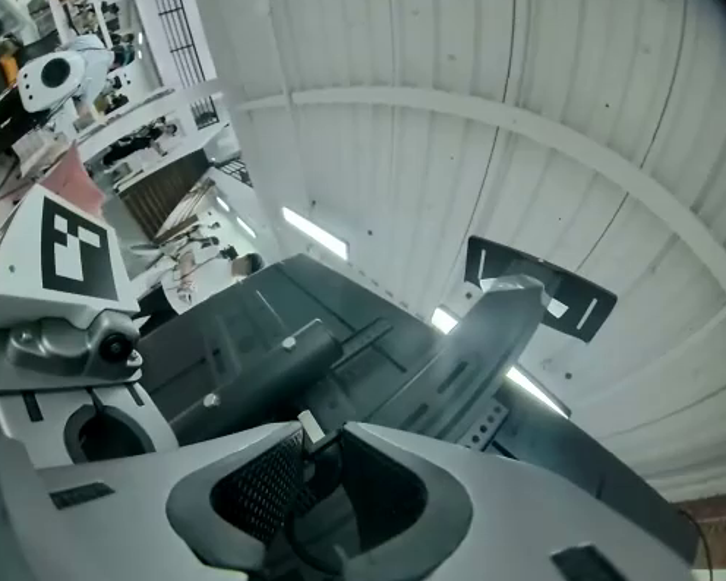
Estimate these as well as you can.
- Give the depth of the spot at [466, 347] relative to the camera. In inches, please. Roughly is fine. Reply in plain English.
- Relative to the camera, the spot at [466, 347] sits at a depth of 9 in.
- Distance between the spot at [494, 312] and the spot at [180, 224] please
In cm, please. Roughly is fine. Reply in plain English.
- Going straight from the spot at [494, 312] to the spot at [180, 224] covers 716 cm.
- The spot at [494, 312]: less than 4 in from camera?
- No
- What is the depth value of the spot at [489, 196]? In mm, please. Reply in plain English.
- Along the camera's viewing axis, the spot at [489, 196] is 1297 mm out.
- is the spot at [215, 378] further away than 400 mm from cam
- No
